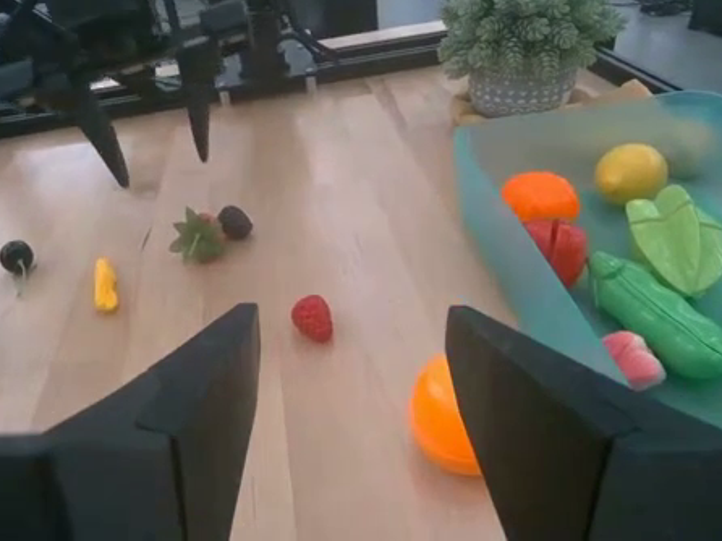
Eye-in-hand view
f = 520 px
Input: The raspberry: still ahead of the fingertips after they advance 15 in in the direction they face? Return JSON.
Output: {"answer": false}
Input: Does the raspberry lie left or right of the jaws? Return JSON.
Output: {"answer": "left"}
